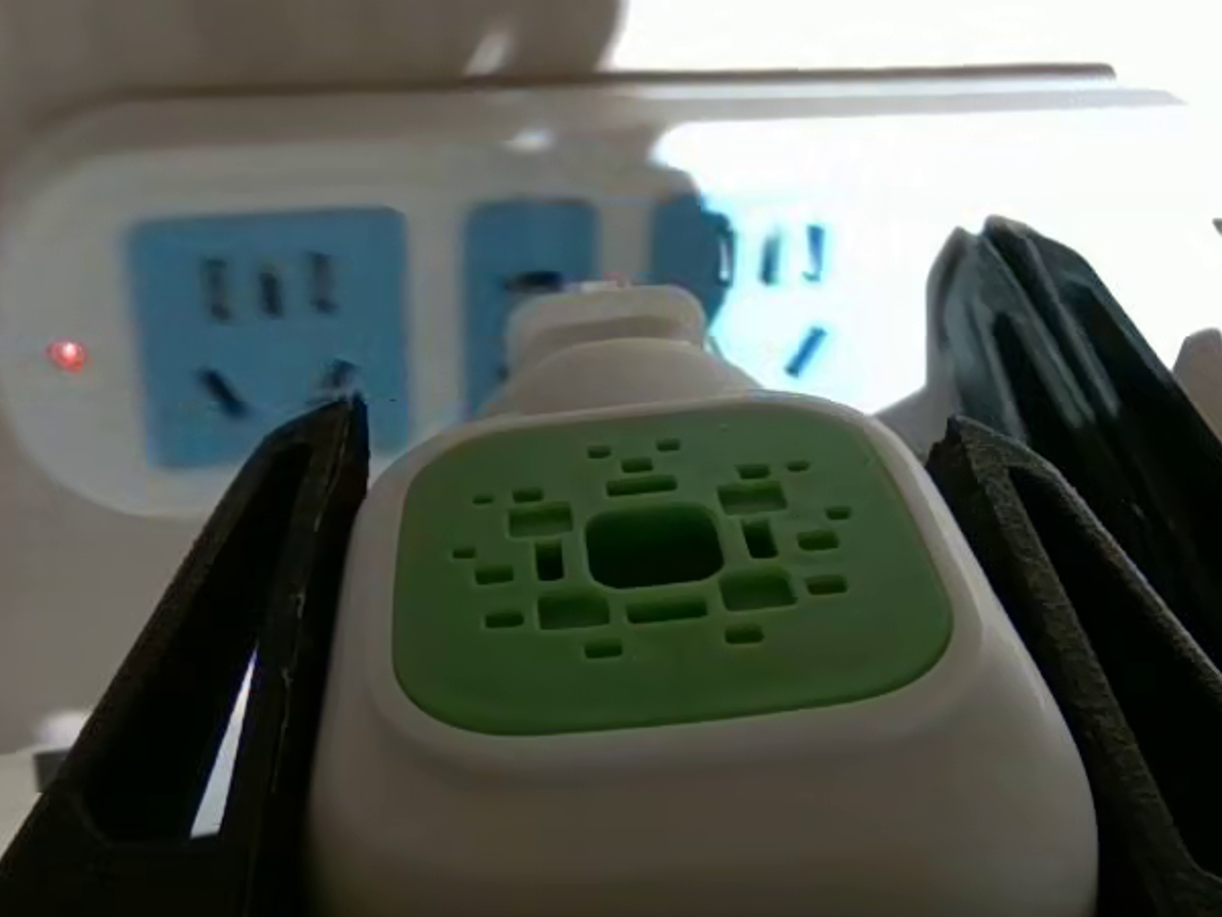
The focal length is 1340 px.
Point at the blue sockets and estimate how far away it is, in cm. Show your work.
Position in the image: (263, 331)
Opposite edges: (138, 346), (404, 327)
Apparent size = sqrt((404 - 138)**2 + (346 - 327)**2) = 267 px
True size ~ 4.0 cm
Depth = focal length * true size / apparent size = 1340 * 4.0 / 267 = 20.1 cm
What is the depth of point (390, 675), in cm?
7.9
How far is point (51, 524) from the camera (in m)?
0.212
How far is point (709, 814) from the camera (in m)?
0.072
